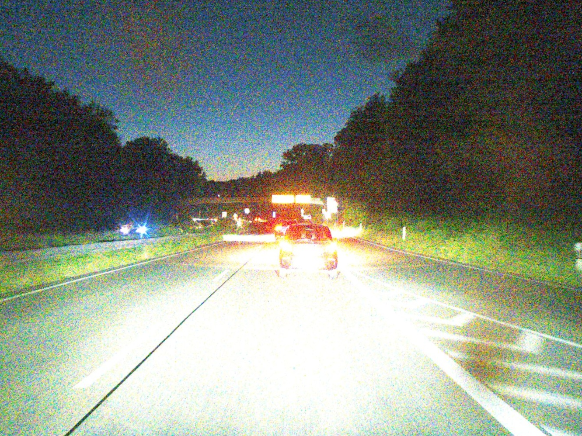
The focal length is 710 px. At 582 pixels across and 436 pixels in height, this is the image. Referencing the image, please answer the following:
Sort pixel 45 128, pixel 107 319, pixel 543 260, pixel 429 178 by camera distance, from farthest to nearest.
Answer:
1. pixel 45 128
2. pixel 429 178
3. pixel 543 260
4. pixel 107 319

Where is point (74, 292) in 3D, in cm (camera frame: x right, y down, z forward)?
(-465, 154, 1525)

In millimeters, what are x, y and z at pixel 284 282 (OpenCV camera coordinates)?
(-169, 1588, 18185)

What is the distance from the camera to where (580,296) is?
1560 centimetres

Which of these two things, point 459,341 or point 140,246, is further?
point 140,246

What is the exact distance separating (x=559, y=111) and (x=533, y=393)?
17.4 meters

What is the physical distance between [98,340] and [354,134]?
231 ft

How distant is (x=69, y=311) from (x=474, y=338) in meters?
6.66

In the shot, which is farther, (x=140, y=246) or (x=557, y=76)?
(x=140, y=246)

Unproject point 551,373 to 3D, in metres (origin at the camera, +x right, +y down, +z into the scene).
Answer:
(2.74, 1.57, 7.42)

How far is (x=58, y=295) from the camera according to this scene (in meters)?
14.6

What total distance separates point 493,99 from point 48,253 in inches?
613

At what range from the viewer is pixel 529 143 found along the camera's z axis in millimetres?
24393

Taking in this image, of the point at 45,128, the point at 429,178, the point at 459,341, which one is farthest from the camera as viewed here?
the point at 45,128

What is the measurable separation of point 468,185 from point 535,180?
423 inches

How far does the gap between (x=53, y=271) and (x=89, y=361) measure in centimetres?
1131

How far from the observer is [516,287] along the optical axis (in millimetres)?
17506

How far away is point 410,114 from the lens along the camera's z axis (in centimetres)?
4298

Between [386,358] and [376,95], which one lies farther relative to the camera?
[376,95]

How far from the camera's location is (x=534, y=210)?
28.8 meters

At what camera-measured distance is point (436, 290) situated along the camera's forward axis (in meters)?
16.7

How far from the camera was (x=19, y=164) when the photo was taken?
68.9 m

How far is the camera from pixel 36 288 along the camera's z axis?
16.1 m
